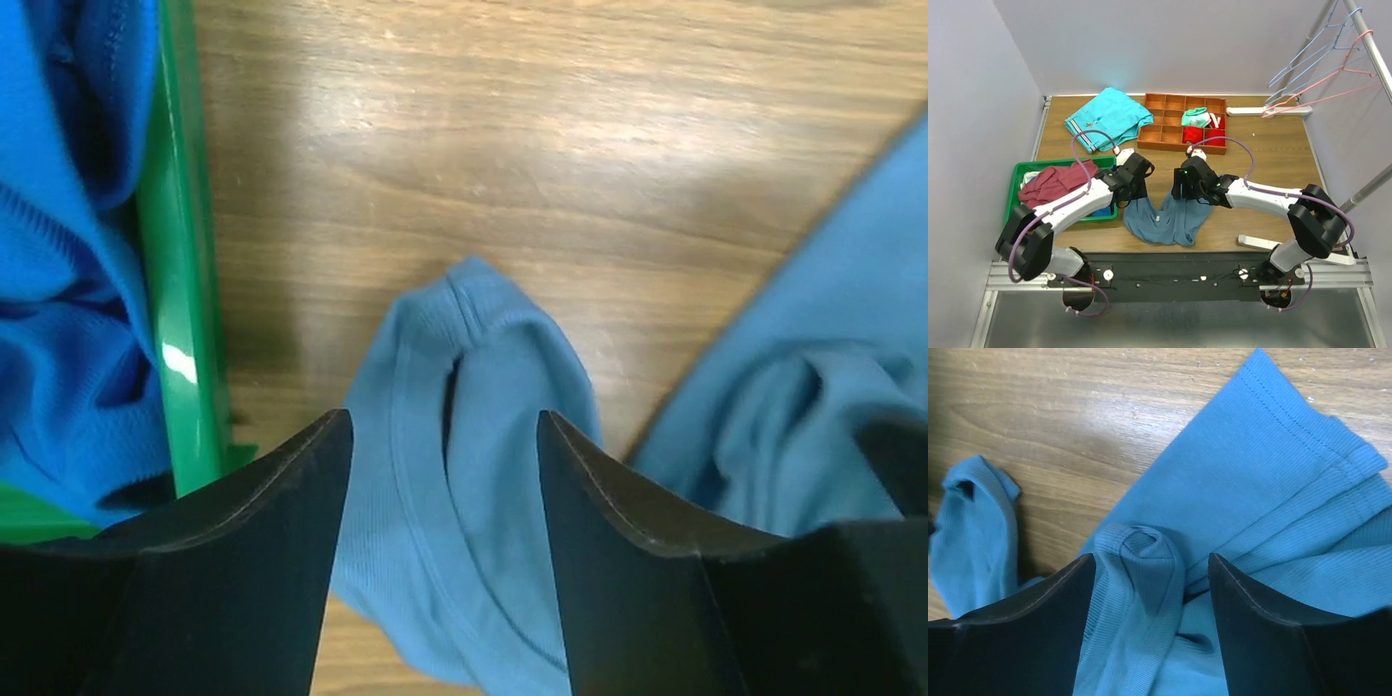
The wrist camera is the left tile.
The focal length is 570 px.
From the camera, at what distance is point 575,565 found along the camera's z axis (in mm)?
103

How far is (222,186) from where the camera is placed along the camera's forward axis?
18.3cm

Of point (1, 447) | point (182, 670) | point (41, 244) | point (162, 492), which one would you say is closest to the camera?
point (182, 670)

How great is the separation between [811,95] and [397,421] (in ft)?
0.60

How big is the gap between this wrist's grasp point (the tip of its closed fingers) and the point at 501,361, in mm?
43

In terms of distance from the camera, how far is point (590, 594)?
0.09 m

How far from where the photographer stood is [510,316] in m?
0.17

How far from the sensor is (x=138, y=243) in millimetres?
127

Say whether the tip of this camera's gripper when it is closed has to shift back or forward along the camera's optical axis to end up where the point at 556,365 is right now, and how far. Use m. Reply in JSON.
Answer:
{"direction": "forward", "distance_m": 0.033}

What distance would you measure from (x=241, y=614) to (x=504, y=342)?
117 millimetres

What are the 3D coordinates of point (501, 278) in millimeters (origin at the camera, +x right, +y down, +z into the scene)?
(10, -23, 172)

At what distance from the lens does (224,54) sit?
0.563 ft

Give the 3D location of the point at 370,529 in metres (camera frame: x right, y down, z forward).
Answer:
(-0.035, 0.062, 0.203)

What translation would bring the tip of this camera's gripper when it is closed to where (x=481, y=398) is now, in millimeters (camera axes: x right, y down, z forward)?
(11, -4, 42)

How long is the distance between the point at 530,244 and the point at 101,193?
0.13 m

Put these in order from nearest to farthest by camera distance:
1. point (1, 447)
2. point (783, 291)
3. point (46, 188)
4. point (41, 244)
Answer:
point (46, 188) → point (41, 244) → point (1, 447) → point (783, 291)

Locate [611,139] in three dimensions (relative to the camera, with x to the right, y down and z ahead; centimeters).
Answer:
(4.9, -7.3, 19.1)

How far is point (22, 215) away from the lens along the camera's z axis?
12.5 cm

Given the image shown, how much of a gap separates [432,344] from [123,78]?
10.3 centimetres

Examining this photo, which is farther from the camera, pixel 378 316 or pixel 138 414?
pixel 378 316

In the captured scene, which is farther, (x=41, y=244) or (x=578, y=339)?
(x=578, y=339)

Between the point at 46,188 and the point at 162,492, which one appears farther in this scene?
the point at 162,492

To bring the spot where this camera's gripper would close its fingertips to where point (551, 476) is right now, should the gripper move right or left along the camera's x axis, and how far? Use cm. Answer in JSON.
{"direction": "right", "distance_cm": 2.6}

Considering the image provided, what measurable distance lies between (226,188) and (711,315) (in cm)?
17.8

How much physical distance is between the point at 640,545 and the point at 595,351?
0.497 feet

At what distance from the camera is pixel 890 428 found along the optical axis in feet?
0.53

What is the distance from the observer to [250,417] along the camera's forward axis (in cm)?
20.7
